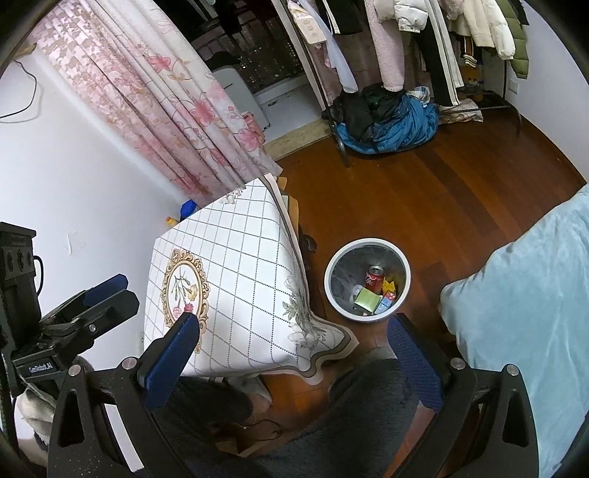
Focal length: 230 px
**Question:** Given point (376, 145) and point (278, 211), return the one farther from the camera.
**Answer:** Point (376, 145).

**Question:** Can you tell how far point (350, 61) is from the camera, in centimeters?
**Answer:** ~93.2 centimetres.

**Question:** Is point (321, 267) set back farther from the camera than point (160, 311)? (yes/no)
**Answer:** Yes.

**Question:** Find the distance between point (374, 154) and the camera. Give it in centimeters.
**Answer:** ~117.1 centimetres.

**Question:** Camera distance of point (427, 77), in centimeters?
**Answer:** ~94.0 centimetres.

